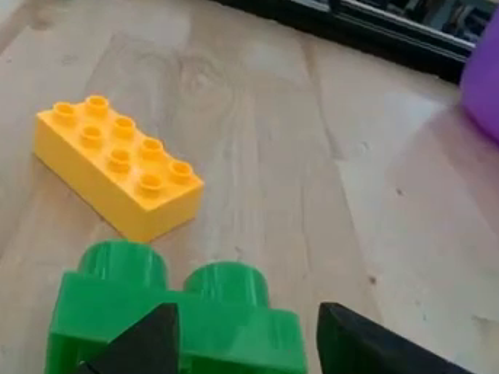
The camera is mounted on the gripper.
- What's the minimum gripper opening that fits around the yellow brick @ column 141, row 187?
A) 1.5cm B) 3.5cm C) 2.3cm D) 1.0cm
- B)
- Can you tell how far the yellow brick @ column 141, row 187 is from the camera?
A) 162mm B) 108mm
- A)
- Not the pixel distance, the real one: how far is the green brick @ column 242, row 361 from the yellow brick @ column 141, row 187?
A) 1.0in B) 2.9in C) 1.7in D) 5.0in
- B)
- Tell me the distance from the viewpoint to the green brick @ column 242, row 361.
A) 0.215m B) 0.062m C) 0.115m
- C)
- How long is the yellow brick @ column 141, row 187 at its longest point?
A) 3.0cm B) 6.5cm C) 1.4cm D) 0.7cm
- B)
